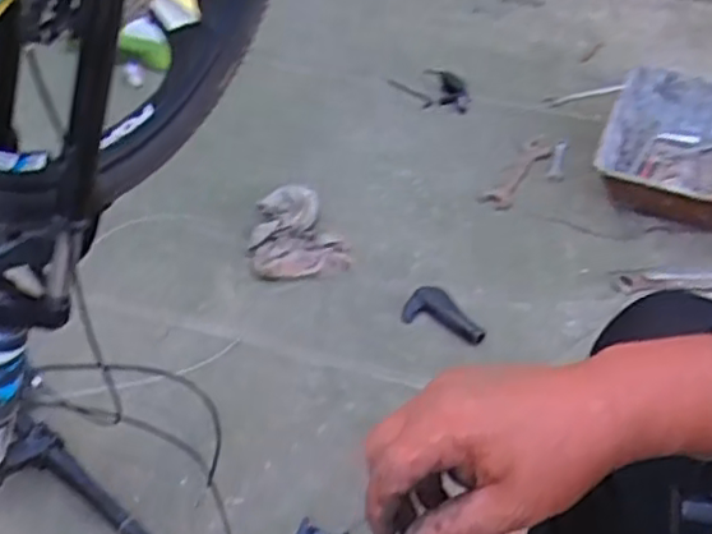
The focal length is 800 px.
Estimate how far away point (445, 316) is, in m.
1.180
